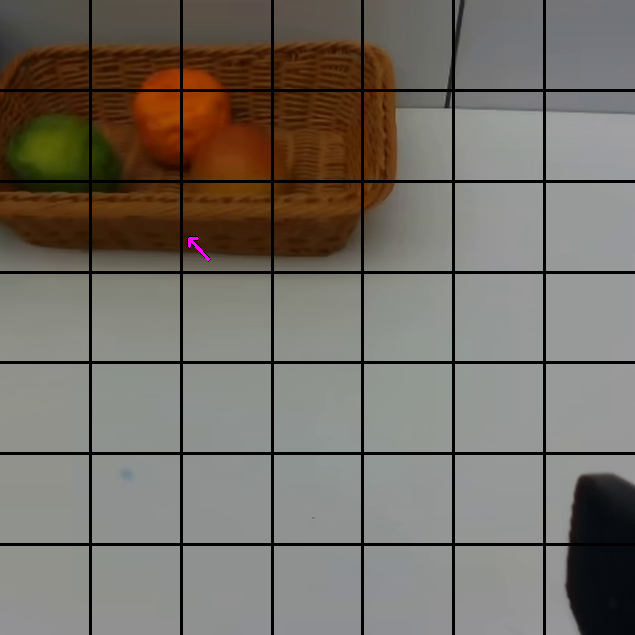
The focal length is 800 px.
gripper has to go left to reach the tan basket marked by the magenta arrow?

Yep

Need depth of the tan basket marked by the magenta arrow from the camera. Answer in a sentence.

I'd say 21.7 inches.

